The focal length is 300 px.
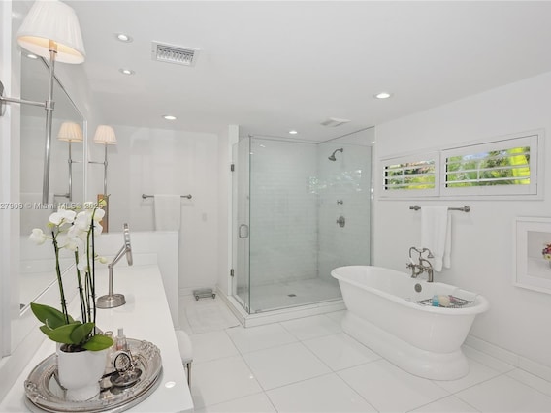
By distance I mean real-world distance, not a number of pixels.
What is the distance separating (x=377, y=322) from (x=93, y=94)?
3353 millimetres

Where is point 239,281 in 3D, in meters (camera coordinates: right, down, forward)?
(-0.47, 0.98, 3.95)

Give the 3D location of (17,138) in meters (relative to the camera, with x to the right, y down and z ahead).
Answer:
(-0.93, -0.25, 1.13)

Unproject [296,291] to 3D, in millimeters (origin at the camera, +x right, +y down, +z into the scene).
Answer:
(281, 1124, 3976)

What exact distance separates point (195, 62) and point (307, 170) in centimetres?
220

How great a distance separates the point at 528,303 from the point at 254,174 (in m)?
2.91

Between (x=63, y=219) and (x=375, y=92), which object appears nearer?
(x=63, y=219)

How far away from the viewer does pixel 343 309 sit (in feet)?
12.3

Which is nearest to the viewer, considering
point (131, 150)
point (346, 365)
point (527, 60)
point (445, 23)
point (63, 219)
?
point (63, 219)

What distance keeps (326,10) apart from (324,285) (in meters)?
3.34

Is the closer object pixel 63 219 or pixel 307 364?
pixel 63 219

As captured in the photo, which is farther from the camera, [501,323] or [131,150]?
[131,150]

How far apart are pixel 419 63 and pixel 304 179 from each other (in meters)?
2.13

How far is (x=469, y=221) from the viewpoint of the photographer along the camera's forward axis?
8.89ft

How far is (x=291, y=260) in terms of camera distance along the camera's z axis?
13.4ft

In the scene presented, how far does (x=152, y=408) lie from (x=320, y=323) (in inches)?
106

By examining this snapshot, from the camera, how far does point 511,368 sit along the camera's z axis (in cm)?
237

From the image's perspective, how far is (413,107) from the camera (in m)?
3.03

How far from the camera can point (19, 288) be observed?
116 cm

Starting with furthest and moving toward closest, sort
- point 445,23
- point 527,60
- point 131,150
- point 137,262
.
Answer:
1. point 131,150
2. point 137,262
3. point 527,60
4. point 445,23

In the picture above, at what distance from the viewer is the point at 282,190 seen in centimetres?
390

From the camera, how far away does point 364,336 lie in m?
2.84

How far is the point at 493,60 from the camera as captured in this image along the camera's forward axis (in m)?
2.02
